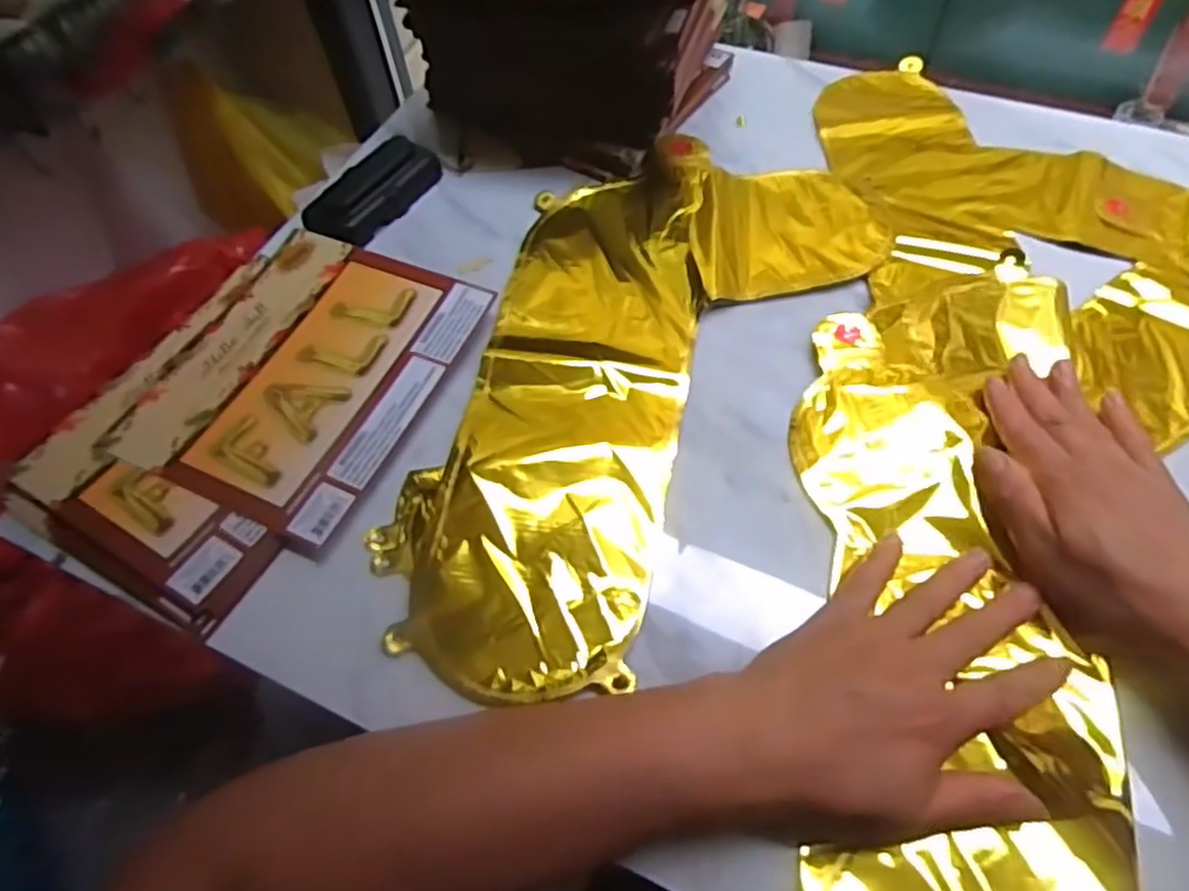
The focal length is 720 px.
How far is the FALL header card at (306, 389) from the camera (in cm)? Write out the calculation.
Edge pixels: (387, 258), (219, 506)
Actual span: about 18.1 cm
Span in pixels = sqrt((387 - 219)^2 + (506 - 258)^2) = 300 px
Depth = focal length * actual span / span in pixels = 720 * 18.1 / 300 = 43.4 cm
